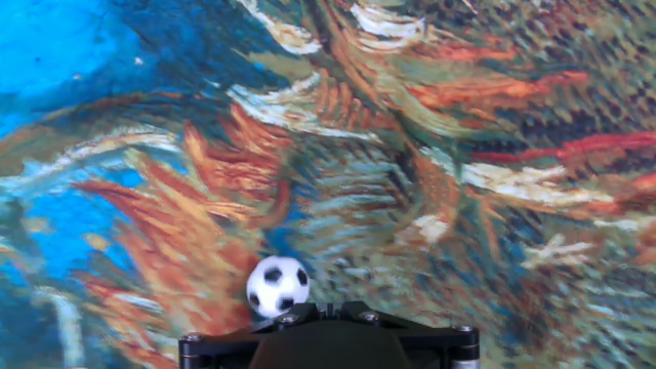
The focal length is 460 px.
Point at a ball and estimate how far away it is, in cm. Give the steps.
Location: (279, 280)
Opposite edges: (248, 300), (305, 269)
Size in the image = √((305 - 248)² + (300 - 269)²) = 65 px
Physical size ≈ 3.6 cm
Depth = focal length × physical size / size in the image = 460 × 3.6 / 65 = 25.5 cm
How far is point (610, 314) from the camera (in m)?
0.30
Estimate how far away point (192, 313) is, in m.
0.29
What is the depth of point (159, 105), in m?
0.27
